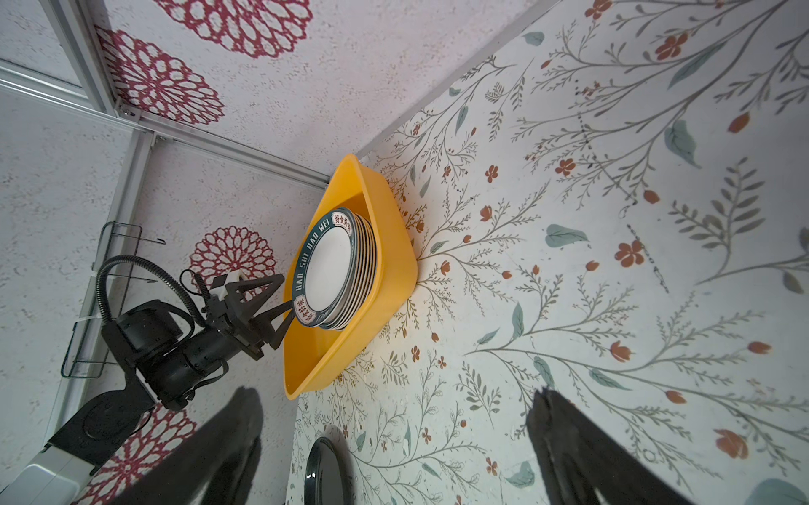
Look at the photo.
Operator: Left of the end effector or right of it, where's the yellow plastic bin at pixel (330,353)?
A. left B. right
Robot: A
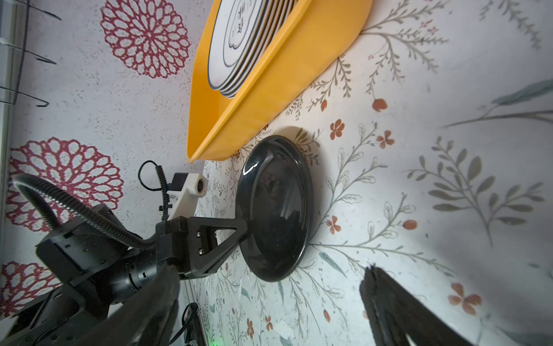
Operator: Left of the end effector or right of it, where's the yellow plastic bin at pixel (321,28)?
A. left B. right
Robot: B
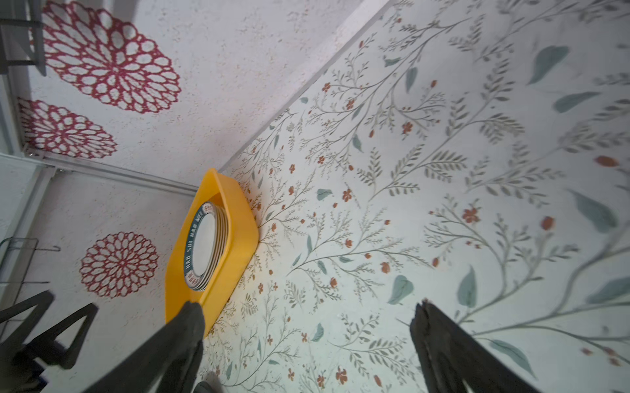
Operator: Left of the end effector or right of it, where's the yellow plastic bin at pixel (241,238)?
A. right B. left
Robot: B
